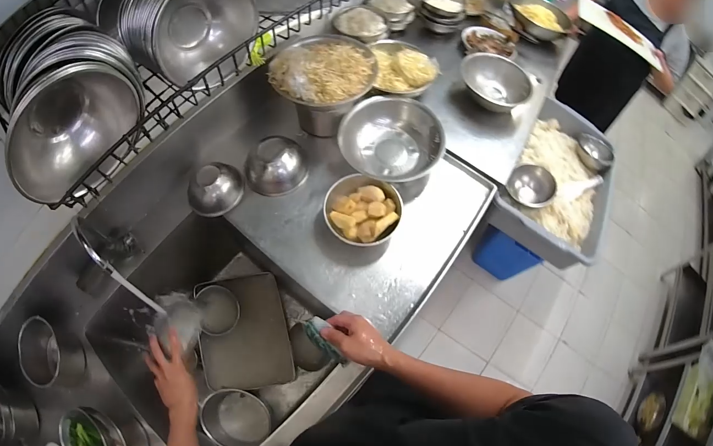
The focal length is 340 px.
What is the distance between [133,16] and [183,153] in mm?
593

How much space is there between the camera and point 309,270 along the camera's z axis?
74.0 centimetres

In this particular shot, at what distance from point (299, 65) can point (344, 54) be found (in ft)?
0.426

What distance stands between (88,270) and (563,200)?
1.426 metres

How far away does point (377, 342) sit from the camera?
54.5 centimetres

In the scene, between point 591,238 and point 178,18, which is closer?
point 178,18

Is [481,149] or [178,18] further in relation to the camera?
[481,149]

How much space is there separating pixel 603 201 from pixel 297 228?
41.73 inches

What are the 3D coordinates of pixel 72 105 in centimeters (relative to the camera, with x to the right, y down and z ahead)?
(-33.4, -12.6, 27.4)

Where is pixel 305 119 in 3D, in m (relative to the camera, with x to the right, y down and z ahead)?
(-0.140, -0.283, 0.890)

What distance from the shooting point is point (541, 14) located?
1072mm

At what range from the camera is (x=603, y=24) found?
82.8 cm

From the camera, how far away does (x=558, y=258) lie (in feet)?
2.969

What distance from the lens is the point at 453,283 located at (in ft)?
5.367

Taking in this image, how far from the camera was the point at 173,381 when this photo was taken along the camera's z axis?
0.528m

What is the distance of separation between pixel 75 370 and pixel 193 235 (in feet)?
1.749

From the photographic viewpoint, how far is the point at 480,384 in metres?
0.442

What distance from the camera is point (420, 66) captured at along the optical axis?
835 millimetres

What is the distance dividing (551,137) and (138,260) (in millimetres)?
1414

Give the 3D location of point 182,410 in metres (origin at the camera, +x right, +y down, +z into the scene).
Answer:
(-0.316, 0.369, 0.509)
